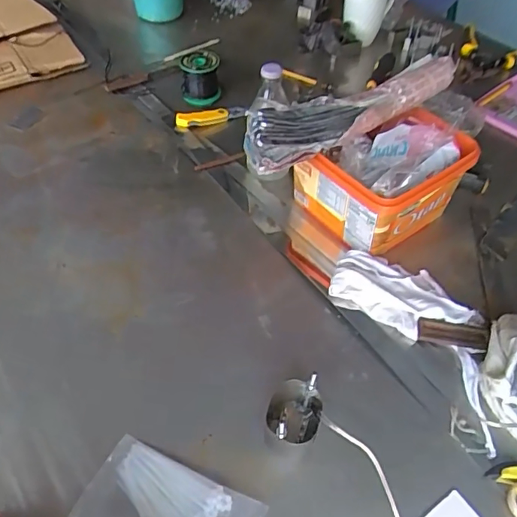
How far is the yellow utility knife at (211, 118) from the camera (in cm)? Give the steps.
Edges: (174, 121), (247, 113)
Physical span across the view ≈ 12.5 cm
Span in the image = √((247 - 174)² + (121 - 113)²) = 73 px
Focal length ≈ 490 px
Distance = focal length × physical span / span in the image = 490 × 12.5 / 73 = 83.9 cm
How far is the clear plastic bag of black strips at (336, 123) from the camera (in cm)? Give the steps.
Edges: (244, 132), (452, 80)
Physical span across the view ≈ 27.0 cm
Span in the image = √((452 - 244)² + (132 - 80)²) = 214 px
Distance = focal length × physical span / span in the image = 490 × 27.0 / 214 = 61.8 cm
